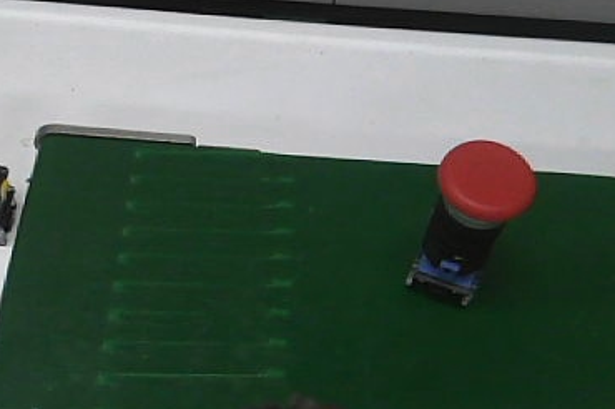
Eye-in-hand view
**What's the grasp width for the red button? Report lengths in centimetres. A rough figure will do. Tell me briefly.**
Approximately 4 cm.

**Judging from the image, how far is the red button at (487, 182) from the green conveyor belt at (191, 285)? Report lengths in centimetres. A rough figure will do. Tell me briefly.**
Approximately 14 cm.

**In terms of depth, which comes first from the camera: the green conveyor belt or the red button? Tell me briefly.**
Should be the red button.

